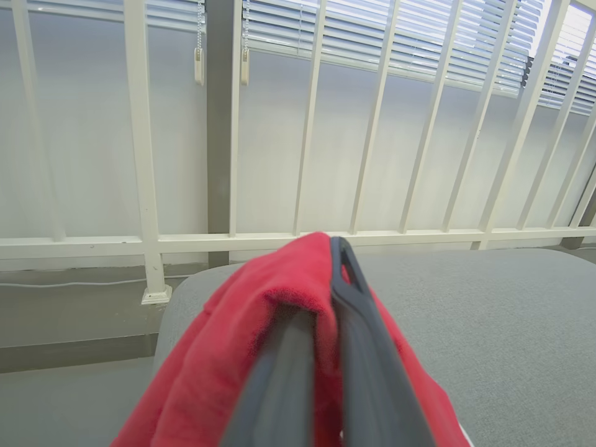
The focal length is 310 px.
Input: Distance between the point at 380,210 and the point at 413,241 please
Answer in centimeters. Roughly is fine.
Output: 17 centimeters
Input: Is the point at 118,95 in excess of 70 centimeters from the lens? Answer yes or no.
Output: yes
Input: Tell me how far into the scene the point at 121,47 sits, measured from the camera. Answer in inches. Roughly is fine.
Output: 32 inches
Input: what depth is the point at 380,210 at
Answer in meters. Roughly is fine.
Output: 1.14 meters
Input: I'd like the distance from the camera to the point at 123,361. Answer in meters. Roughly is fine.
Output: 0.69 meters
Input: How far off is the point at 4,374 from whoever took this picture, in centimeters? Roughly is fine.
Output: 63 centimeters
